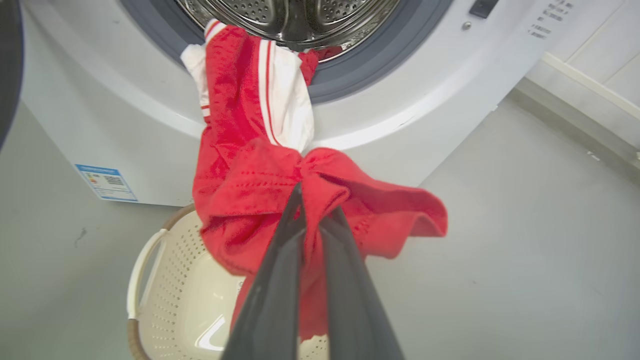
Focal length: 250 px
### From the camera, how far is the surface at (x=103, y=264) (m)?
Roughly 0.440 metres from the viewpoint.

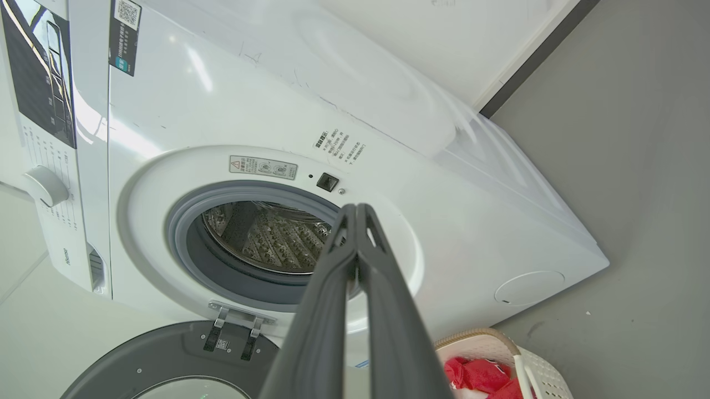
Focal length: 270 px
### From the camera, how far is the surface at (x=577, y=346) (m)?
Roughly 0.437 metres from the viewpoint.

